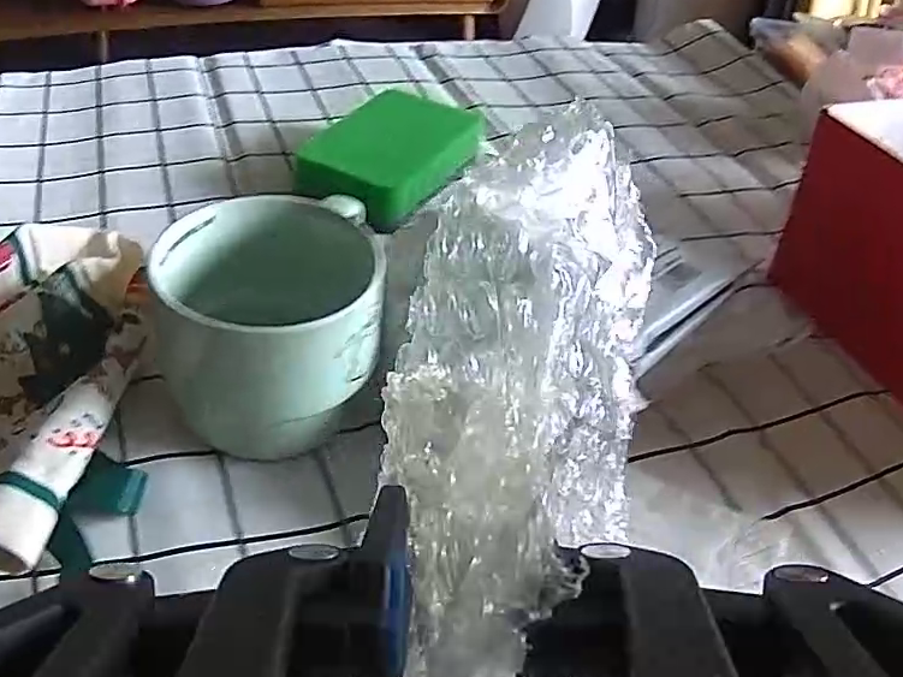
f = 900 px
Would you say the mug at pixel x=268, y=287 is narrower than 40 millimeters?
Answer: nope
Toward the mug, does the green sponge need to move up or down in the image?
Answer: down
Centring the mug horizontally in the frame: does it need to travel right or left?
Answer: right
